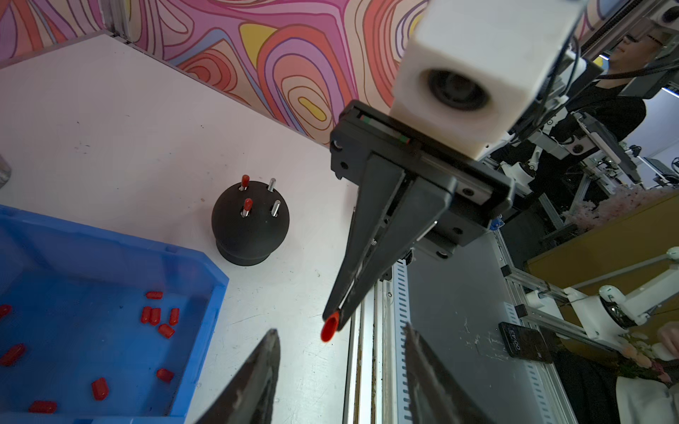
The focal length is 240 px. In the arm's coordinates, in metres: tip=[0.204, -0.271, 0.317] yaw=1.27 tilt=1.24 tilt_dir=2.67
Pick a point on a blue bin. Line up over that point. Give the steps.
Blue bin: at (79, 274)
Where the gripper would land: (235, 405)
Error right in the picture ~ -0.225 m
Error up in the picture ~ 0.119 m
Picture right, in the arm's axes = (cos(yaw), sin(yaw)) = (cos(1.27), sin(1.27)) = (0.296, 0.955)
Picture up, in the arm's axes = (-sin(yaw), cos(yaw)) = (-0.955, 0.296)
Move = error right * picture right + error up * picture up = -0.225 * (0.296, 0.955) + 0.119 * (-0.955, 0.296) = (-0.180, -0.180) m
New position = tip + move = (0.204, -0.271) + (-0.180, -0.180) = (0.024, -0.451) m
Length of the move = sqrt((-0.180)**2 + (-0.180)**2) = 0.255 m
Lined up already (within 0.02 m)? 0.255 >= 0.02, so no
